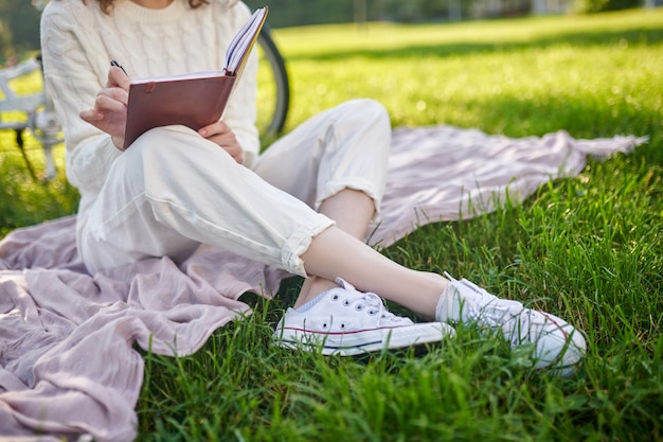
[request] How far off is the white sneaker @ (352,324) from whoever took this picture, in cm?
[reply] 143.1 cm from the camera.
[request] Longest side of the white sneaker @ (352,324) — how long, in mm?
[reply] Somewhere around 244 mm.
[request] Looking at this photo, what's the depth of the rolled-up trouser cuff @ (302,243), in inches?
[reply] 57.4 in from the camera.
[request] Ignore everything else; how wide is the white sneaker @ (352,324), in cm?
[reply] I'd put it at 9.5 cm.
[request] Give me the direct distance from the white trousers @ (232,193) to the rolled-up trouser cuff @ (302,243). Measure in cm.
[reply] My estimate is 12.3 cm.
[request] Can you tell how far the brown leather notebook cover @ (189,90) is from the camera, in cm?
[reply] Around 145.2 cm.
